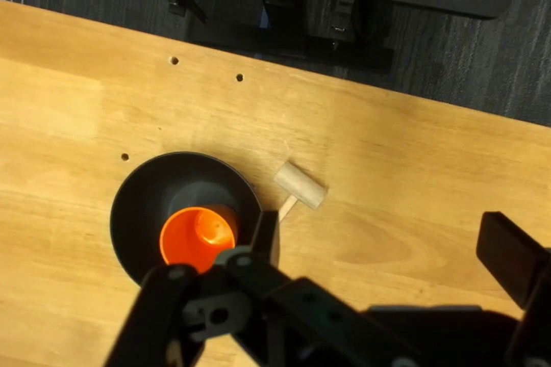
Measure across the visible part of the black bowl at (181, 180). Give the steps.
Physical span ≈ 17.0 cm
Edges: (110, 233), (248, 184)
Span in the image = sqrt((248 - 110)^2 + (233 - 184)^2) = 146 px
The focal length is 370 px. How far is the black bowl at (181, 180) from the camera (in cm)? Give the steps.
Distance from the camera = focal length * physical span / span in the image = 370 * 17.0 / 146 = 43.1 cm
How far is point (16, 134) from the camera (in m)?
0.476
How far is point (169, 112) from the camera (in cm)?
46.2
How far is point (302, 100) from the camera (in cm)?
45.6
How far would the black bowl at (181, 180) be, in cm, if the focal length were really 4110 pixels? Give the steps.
Distance from the camera = focal length * physical span / span in the image = 4110 * 17.0 / 146 = 478.6 cm
